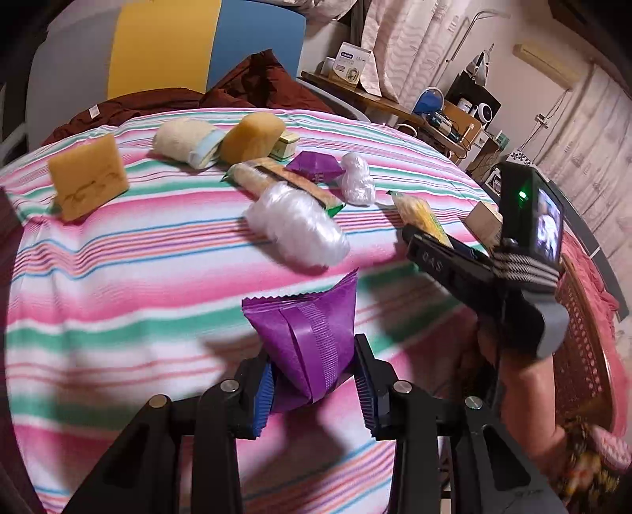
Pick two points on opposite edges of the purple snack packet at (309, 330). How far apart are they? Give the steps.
True size ≈ 4.4 cm
Edge pixels: (300, 293), (326, 394)
Size in pixels = √((326 − 300)² + (394 − 293)²) = 104 px
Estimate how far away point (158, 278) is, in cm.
12.7
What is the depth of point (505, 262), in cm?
10.8
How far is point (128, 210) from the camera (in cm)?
14.9
